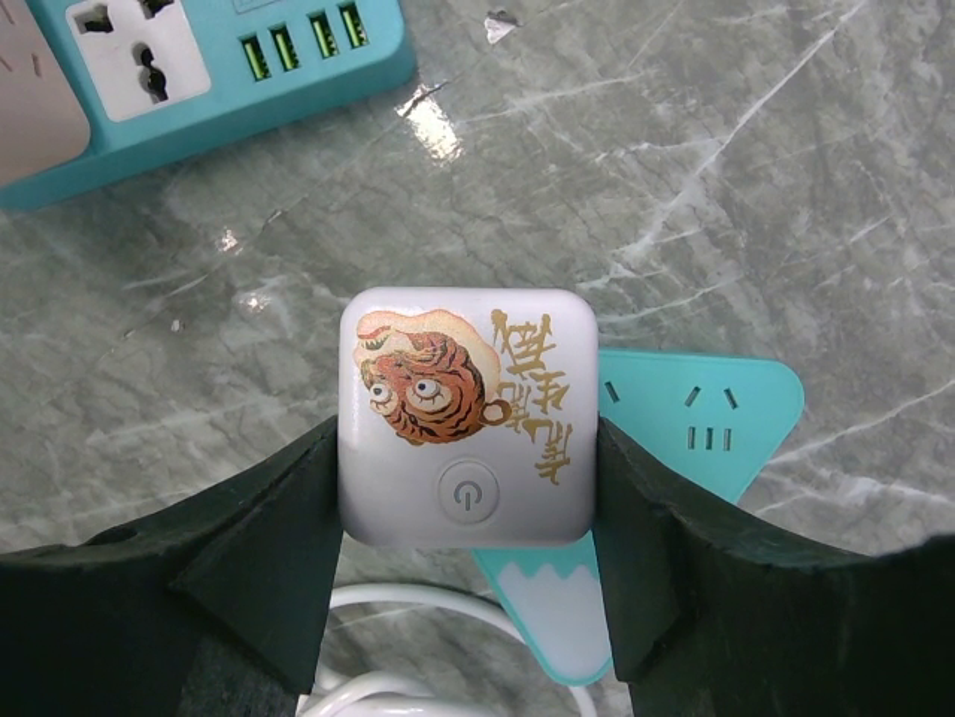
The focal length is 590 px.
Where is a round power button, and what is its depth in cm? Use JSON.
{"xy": [469, 492], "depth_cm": 12.3}
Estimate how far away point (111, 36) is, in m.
0.17
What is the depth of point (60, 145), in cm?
16.3
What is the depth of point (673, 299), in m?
0.23
